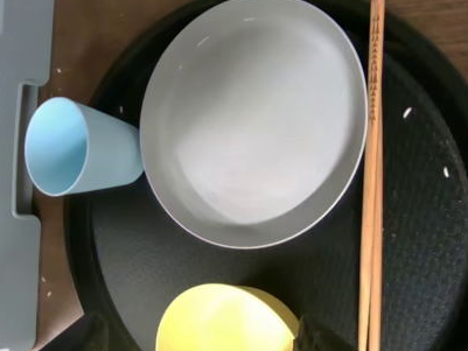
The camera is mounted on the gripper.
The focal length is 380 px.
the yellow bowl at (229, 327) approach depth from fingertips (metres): 0.156
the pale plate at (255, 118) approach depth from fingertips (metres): 0.224
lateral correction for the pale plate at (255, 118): right
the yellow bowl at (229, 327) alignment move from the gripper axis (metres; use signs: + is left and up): (-0.023, -0.147)
